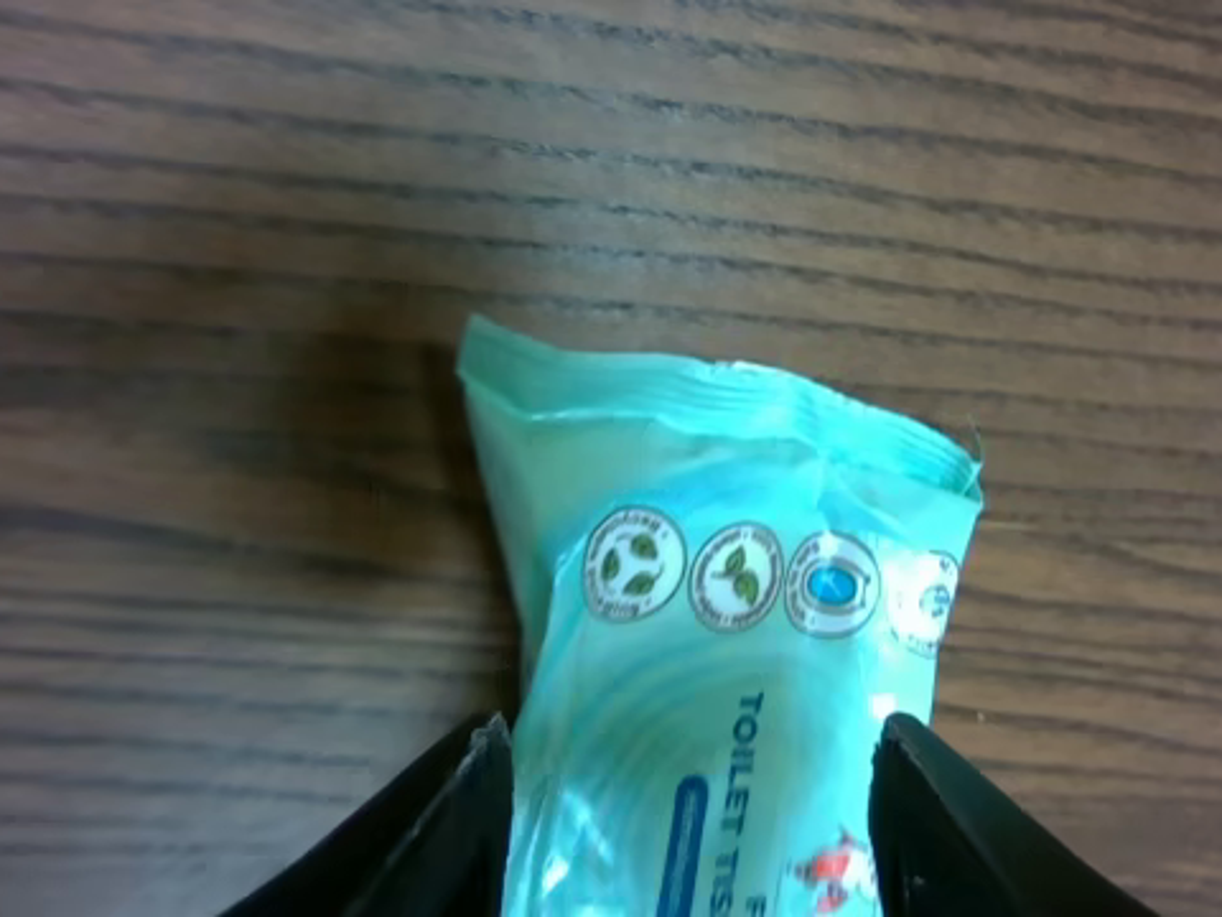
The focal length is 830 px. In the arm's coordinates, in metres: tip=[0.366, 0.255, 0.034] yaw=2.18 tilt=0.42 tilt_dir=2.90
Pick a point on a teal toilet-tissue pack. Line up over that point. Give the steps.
Teal toilet-tissue pack: pixel (734, 666)
Spot straight below the gripper: (659, 717)
Error right in the image ≈ 0.010 m
Error up in the image ≈ 0.006 m
Image right, in the arm's axes = (cos(yaw), sin(yaw)) = (cos(2.18), sin(2.18)) = (-0.572, 0.820)
Image up, in the arm's axes = (-sin(yaw), cos(yaw)) = (-0.820, -0.572)
Move = error right × image right + error up × image up = 0.010 × (-0.572, 0.820) + 0.006 × (-0.820, -0.572) = (-0.011, 0.005) m
Goal = tip + move = (0.366, 0.255) + (-0.011, 0.005) = (0.355, 0.260) m
Length of the move = √((-0.011)² + 0.005²) = 0.012 m
Lined up before moving (within 0.02 m)? 0.012 < 0.02, so yes
